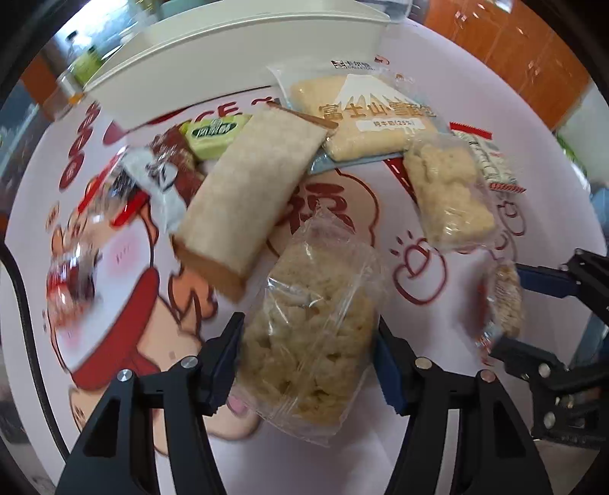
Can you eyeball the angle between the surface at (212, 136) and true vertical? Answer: roughly 89°
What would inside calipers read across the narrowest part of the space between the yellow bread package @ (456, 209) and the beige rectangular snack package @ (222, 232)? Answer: roughly 6.0 cm
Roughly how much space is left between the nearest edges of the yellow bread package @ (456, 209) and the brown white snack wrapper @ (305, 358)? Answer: roughly 4.9 cm
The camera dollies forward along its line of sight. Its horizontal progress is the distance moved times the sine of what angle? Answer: roughly 20°
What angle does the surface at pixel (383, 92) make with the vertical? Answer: roughly 79°
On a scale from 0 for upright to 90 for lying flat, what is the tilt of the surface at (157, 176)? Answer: roughly 78°
